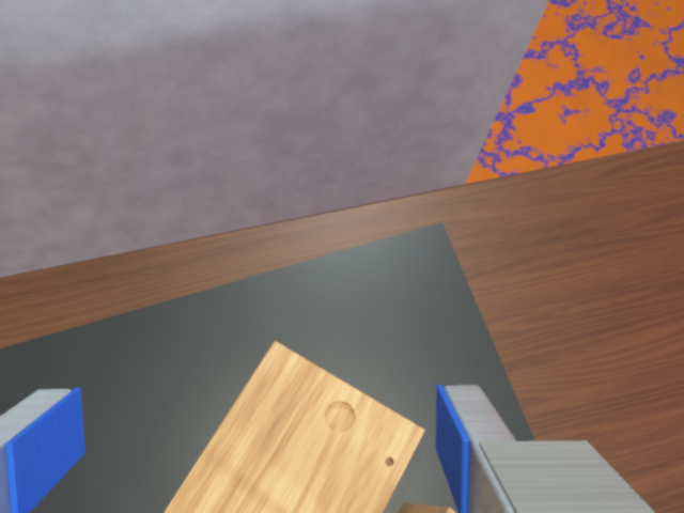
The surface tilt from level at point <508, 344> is 0 degrees.
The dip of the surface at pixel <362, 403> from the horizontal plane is 0 degrees.
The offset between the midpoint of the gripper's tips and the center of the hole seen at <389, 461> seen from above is 0.048 m.
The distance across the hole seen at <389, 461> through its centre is 0.005 m.
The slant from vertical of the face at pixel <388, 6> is 0 degrees.
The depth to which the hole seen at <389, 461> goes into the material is 0.008 m.
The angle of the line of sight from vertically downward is 22 degrees.
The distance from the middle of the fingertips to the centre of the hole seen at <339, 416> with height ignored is 0.031 m.
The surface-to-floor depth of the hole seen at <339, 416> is 0.004 m.
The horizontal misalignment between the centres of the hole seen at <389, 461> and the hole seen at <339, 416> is 0.033 m.
